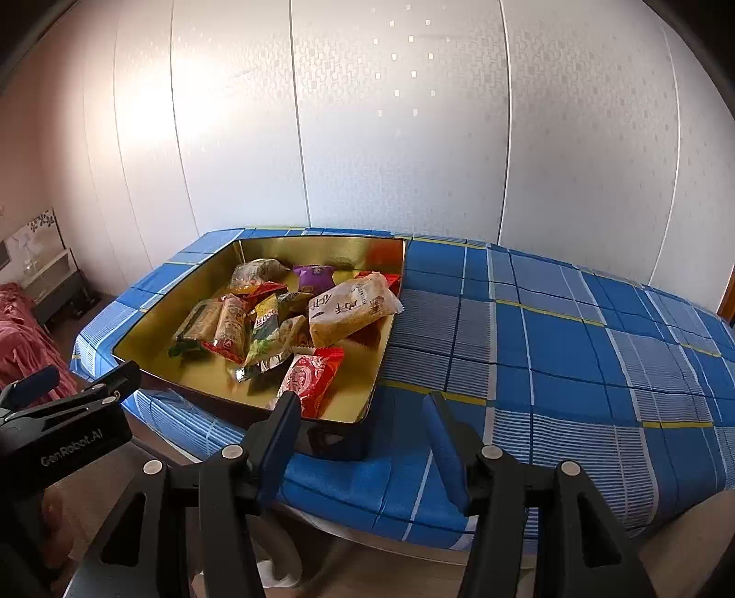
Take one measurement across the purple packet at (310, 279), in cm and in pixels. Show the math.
Actual size ≈ 4.1 cm
Endpoints: (299, 279), (332, 279)
Apparent size = 332 - 299 = 33 px
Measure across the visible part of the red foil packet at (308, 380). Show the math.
Actual size ≈ 3.5 cm
Endpoints: (287, 371), (327, 388)
Apparent size = √((327 - 287)² + (388 - 371)²) = 43 px
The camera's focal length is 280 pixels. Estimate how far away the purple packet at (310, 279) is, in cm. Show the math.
Depth = focal length × actual size / apparent size = 280 × 4.1 / 33 = 34.8 cm
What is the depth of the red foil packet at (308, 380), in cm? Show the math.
Depth = focal length × actual size / apparent size = 280 × 3.5 / 43 = 22.8 cm
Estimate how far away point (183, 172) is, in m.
0.590
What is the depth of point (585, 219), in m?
0.383
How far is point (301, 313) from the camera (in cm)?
28.9
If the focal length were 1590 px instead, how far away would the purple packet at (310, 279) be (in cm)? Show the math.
Depth = focal length × actual size / apparent size = 1590 × 4.1 / 33 = 197.5 cm
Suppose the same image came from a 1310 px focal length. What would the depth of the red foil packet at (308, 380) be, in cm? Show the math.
Depth = focal length × actual size / apparent size = 1310 × 3.5 / 43 = 106.6 cm
